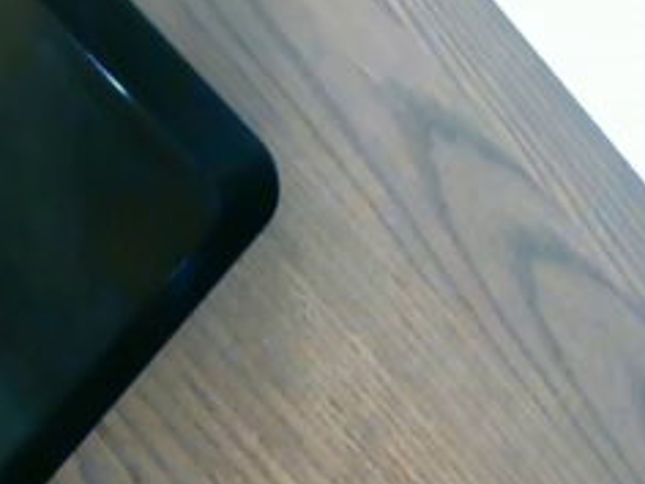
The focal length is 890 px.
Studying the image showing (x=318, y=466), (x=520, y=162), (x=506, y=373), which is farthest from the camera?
(x=520, y=162)

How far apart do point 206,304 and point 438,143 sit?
0.161 metres

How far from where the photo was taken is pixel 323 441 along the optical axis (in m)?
0.392

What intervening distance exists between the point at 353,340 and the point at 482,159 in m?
0.129

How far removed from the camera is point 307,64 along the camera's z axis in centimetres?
43.7

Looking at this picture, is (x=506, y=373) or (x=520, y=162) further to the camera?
(x=520, y=162)

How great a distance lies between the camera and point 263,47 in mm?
426

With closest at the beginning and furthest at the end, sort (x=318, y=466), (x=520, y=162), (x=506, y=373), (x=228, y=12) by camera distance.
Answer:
(x=318, y=466), (x=228, y=12), (x=506, y=373), (x=520, y=162)

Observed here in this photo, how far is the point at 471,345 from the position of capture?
45.2 cm

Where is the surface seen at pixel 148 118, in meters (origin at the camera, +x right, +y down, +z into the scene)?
(-0.074, -0.052, 0.375)

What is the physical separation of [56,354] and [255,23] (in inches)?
7.39

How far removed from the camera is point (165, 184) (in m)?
0.373

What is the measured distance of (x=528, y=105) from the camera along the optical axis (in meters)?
0.514

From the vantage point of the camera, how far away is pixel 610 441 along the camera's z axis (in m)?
0.489

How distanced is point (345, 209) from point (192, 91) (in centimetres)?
10.6

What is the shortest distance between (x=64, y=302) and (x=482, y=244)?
0.224 metres

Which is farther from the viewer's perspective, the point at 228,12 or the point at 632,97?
the point at 632,97

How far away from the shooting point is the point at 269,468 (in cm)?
37.3

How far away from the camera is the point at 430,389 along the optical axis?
432 millimetres

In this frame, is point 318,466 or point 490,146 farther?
point 490,146

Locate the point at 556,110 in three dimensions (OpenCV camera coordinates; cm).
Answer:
(12.1, -6.9, 52.5)

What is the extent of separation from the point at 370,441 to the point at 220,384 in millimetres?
78

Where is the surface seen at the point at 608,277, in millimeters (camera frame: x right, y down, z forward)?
(146, 20, 516)
